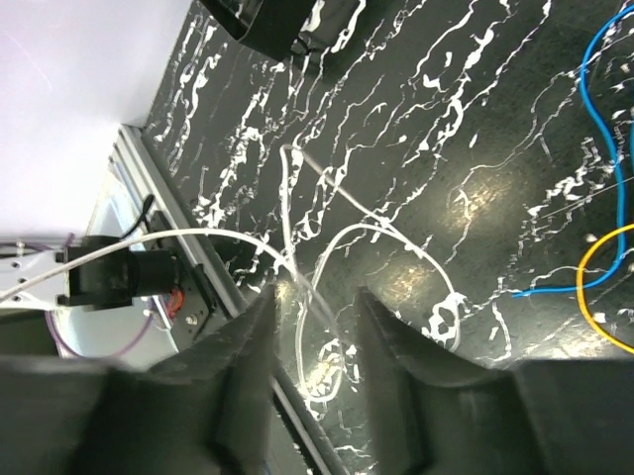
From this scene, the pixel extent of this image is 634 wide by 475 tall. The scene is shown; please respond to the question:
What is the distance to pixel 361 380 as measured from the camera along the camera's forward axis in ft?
0.34

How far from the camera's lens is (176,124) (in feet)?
1.84

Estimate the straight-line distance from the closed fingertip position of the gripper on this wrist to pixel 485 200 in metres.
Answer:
0.18

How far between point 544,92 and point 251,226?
12.29 inches

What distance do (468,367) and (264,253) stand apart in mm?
375

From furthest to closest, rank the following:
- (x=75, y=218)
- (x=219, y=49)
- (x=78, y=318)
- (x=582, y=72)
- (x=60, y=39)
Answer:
(x=78, y=318), (x=75, y=218), (x=60, y=39), (x=219, y=49), (x=582, y=72)

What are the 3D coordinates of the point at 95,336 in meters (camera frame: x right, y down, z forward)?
(-0.442, 0.187, 0.754)

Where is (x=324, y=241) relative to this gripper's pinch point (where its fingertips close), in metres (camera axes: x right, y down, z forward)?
(0.005, -0.019, 0.228)

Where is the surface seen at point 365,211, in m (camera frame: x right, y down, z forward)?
(0.039, -0.027, 0.347)

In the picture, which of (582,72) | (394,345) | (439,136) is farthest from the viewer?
(439,136)

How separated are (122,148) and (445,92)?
581 mm

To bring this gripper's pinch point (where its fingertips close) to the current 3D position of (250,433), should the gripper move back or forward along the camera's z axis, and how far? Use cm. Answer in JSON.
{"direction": "back", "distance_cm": 7.5}

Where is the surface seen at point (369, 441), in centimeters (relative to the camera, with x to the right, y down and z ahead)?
(1.1, 4.7, 9.0)

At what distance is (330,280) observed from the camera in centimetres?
37.3

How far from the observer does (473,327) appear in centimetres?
28.5

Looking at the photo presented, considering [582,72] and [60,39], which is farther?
[60,39]

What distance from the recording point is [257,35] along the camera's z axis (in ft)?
1.15

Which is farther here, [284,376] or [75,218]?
[75,218]

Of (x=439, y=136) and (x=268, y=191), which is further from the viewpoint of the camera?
(x=268, y=191)

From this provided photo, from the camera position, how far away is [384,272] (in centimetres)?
33.3

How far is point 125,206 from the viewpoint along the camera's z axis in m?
0.66

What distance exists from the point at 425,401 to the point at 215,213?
18.81 inches

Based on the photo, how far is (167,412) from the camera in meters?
0.04

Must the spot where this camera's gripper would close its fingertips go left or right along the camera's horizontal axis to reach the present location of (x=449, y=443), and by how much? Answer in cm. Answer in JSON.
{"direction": "right", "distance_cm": 1.7}

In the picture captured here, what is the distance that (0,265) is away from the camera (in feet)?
1.27

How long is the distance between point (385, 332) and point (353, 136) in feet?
0.94

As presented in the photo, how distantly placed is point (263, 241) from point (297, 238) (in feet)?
0.18
